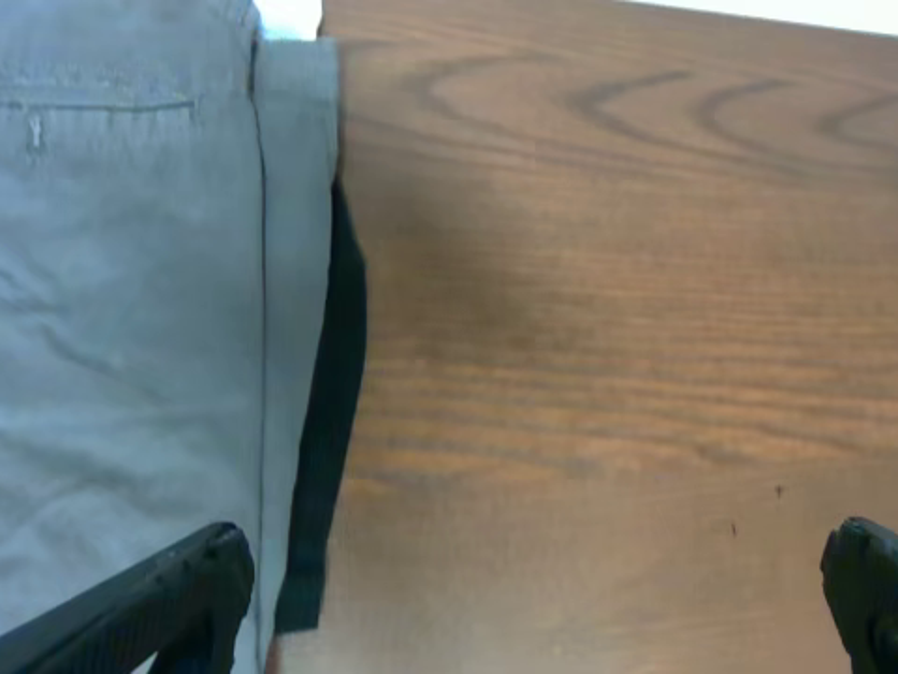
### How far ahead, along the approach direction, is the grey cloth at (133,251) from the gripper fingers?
approx. 191 millimeters

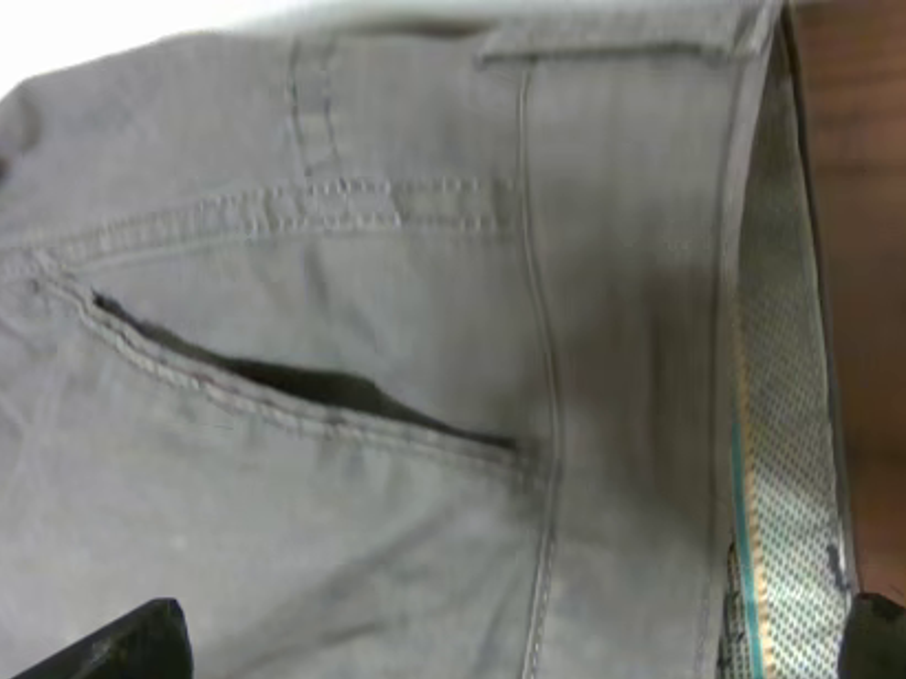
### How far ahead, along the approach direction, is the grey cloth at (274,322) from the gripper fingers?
approx. 122 millimeters

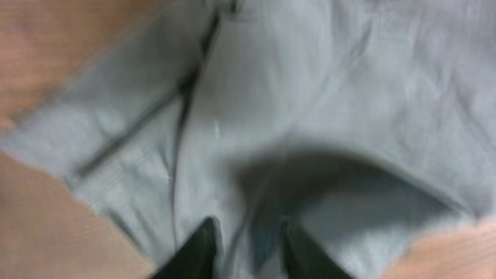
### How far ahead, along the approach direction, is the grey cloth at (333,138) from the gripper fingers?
approx. 140 millimeters

